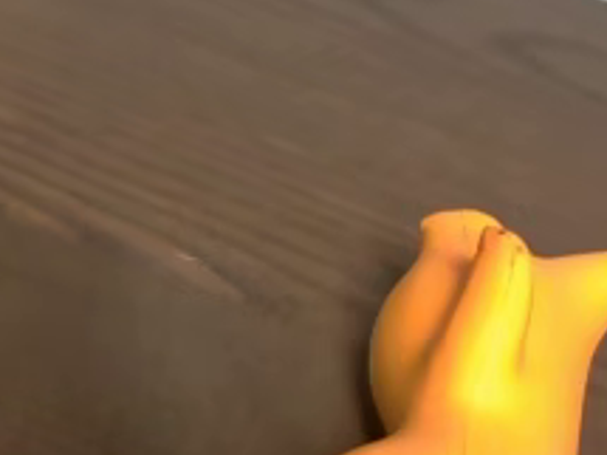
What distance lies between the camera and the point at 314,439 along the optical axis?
0.281 metres

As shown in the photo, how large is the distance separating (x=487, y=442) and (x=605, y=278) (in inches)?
3.23

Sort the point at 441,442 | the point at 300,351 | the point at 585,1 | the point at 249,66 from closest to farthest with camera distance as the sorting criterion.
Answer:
the point at 441,442, the point at 300,351, the point at 249,66, the point at 585,1

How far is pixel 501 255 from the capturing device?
0.769 ft

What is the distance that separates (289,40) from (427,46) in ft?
0.254

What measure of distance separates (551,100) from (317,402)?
9.81 inches

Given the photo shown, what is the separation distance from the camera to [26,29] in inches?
15.39

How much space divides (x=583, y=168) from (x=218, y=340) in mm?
216

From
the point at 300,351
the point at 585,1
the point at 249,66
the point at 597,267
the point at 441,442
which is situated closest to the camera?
the point at 441,442

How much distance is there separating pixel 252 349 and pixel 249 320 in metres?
0.011

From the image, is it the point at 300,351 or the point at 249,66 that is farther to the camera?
the point at 249,66

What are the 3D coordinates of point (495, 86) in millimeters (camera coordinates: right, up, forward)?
(93, 71, 469)

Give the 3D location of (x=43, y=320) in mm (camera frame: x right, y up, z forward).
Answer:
(-81, -29, 281)

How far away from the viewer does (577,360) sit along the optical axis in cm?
25.7

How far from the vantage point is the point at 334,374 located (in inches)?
11.88

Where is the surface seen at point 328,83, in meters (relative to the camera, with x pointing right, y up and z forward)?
(0.010, 0.067, 0.428)

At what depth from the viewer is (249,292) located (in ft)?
1.038

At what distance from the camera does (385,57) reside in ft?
1.502

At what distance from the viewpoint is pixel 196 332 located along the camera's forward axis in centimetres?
29.7

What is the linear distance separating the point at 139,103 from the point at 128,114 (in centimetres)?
1.1

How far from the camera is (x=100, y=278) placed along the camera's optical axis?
11.81 inches

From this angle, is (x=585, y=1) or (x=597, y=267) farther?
(x=585, y=1)
